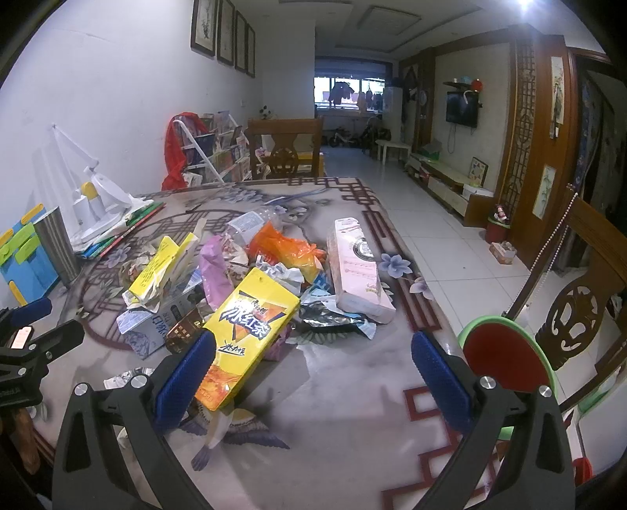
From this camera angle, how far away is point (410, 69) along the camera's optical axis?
3.277 m

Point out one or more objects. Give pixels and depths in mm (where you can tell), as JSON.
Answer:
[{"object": "orange bag", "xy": [286, 247], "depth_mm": 304}, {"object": "yellow tea carton", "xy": [251, 334], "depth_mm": 198}, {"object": "pink box", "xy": [359, 271], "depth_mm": 276}, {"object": "wooden chair", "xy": [580, 314]}, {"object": "red-and-green bin", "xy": [510, 361], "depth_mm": 358}]

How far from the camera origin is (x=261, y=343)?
7.72 inches

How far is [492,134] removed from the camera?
1846 millimetres

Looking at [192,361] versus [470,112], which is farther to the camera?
[470,112]

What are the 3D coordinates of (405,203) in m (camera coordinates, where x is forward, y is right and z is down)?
(2.609, 1.069, -0.709)

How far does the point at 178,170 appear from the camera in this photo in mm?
1021

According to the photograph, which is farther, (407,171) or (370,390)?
(407,171)

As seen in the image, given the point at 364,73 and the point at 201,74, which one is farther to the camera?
the point at 364,73

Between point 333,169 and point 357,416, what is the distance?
3888mm

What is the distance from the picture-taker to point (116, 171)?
65.4 centimetres

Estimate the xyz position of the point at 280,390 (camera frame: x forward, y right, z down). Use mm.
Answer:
(216, -34, 126)

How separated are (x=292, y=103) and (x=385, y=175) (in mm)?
1879

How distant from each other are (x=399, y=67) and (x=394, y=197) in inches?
145.09

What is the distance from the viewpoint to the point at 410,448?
158mm

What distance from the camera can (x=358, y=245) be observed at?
310mm

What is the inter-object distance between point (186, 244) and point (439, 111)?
409.5cm

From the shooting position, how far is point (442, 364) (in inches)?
2.99
